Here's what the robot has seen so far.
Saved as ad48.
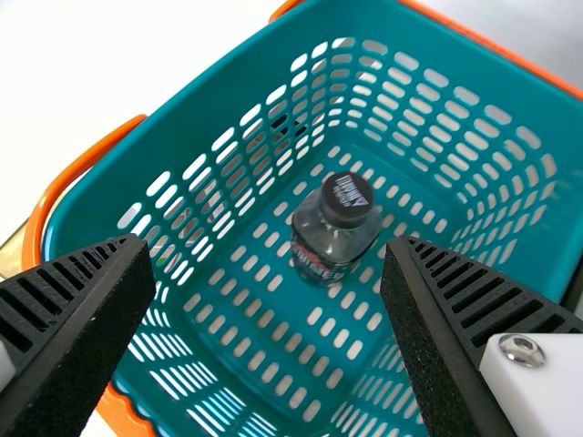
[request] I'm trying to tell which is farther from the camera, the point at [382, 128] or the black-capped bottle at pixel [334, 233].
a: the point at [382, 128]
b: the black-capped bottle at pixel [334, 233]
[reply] a
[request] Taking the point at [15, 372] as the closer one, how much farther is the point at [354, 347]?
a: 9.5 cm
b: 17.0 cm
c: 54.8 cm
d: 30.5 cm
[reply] d
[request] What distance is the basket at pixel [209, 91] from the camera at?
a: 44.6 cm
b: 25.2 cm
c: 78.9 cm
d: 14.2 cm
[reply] b
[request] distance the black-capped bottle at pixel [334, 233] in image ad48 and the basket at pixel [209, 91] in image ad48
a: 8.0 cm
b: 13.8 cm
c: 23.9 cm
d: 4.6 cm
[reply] b
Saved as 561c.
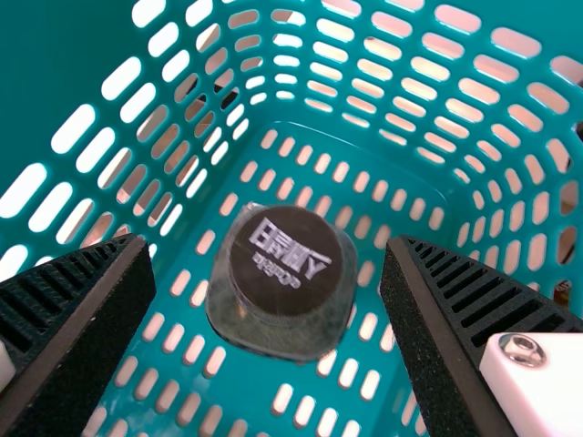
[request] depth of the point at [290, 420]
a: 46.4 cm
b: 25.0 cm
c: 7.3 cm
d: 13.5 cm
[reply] b
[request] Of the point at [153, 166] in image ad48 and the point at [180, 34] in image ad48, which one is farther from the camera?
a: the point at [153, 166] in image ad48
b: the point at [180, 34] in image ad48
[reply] b
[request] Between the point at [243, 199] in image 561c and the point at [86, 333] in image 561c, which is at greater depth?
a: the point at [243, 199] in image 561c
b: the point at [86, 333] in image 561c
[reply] a
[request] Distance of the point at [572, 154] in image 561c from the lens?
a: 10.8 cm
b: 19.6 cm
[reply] b
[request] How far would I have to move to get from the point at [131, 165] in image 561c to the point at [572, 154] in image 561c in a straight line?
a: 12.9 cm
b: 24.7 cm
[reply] b
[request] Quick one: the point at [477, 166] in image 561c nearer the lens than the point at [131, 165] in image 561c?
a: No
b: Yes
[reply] a
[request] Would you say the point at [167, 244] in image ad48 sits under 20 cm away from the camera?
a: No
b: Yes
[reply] a
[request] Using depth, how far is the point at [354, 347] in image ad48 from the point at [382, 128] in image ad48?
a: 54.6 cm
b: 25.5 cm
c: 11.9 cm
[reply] b
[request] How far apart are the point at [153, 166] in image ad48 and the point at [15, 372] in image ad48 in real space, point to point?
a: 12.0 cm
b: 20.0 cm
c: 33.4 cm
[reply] b
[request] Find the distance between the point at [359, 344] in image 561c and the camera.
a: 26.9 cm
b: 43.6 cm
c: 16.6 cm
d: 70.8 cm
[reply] a
